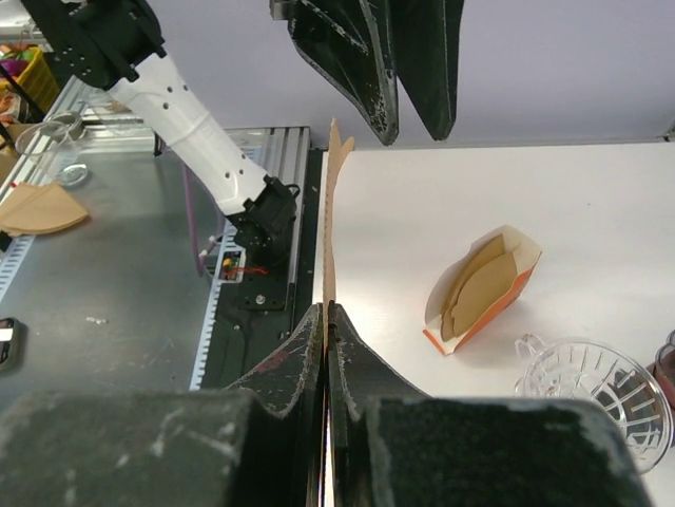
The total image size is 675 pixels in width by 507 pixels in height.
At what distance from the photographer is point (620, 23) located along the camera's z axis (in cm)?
64.8

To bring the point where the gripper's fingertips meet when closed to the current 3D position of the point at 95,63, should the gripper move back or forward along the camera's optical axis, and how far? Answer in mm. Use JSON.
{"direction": "forward", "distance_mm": 249}

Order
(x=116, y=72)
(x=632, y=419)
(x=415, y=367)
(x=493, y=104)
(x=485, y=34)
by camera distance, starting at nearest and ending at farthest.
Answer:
(x=632, y=419)
(x=116, y=72)
(x=415, y=367)
(x=485, y=34)
(x=493, y=104)

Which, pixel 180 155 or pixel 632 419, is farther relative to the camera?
pixel 180 155

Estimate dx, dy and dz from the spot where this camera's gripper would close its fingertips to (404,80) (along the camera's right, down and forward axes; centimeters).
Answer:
(3.5, -10.3, 4.5)

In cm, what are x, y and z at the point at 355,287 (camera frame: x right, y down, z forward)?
(2.8, 4.7, 62.7)

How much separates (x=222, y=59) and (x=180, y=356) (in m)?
0.506

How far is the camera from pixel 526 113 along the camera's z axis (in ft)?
2.575

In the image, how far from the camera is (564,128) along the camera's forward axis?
0.809 metres

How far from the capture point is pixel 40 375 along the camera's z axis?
0.574 metres

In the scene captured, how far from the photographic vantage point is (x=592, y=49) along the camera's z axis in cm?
68.1

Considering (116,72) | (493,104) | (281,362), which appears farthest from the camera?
(493,104)

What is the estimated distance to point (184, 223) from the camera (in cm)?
71.7

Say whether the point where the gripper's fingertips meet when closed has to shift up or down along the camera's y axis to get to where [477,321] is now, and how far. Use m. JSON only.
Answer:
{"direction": "down", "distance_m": 0.061}

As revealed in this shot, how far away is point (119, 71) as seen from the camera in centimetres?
41.1

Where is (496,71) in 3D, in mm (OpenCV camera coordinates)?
(278, -325, 718)

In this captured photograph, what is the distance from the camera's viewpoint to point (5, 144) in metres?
1.783

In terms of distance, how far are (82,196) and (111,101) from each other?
0.271 m

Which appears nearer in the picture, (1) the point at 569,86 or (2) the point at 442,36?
(2) the point at 442,36

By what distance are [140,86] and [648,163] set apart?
815mm

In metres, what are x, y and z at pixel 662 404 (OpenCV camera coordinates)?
(0.248, 0.112, 0.312)

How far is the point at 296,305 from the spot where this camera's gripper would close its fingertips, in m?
0.477

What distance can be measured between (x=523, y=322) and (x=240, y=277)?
16.59 inches

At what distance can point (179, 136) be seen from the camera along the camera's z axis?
1.554 ft

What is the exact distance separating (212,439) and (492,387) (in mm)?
565

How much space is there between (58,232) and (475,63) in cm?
78.5

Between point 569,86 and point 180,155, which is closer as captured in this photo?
point 180,155
